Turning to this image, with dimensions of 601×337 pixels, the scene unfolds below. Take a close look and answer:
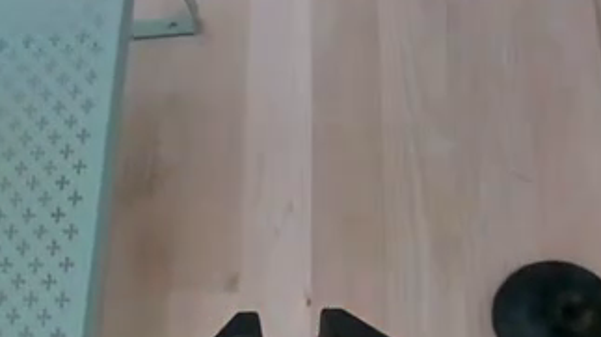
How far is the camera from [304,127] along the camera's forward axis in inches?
16.87

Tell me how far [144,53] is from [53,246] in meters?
0.237

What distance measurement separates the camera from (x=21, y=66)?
0.304 m

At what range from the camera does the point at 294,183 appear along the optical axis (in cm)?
41.4

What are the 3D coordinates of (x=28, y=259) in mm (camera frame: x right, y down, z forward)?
(-126, 42, 264)

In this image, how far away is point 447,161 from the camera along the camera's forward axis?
0.409 m

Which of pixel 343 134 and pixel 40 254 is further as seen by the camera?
pixel 343 134

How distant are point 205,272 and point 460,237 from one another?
0.541 ft

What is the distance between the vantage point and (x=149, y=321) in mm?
388

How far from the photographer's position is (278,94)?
440 millimetres

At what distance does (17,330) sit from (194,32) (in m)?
0.281

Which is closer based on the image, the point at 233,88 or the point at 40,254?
the point at 40,254

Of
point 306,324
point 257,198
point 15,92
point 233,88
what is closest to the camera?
point 15,92

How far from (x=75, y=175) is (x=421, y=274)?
21.9 cm

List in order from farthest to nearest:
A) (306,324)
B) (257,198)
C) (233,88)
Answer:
(233,88), (257,198), (306,324)

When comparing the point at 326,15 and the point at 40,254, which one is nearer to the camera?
the point at 40,254

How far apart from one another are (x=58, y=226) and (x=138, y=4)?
26.7 cm

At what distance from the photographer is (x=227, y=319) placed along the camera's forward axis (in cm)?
38.3

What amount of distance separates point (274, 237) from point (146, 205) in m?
0.096

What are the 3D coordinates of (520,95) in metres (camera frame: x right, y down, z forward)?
(0.142, -0.046, 0.421)

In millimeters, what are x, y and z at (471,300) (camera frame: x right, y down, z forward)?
(103, 81, 374)

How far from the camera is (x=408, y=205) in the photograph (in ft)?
1.312

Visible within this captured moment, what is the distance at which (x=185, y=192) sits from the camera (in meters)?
0.419
